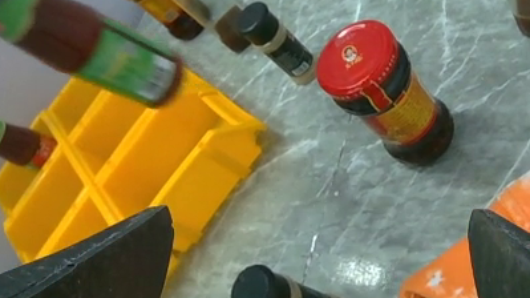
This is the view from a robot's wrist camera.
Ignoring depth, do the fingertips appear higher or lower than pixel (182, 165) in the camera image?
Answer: Lower.
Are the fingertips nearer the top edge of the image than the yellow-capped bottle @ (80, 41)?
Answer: No.
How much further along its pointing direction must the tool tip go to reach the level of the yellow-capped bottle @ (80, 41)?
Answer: 21.2cm.
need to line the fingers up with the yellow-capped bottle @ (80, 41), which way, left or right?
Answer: Left.
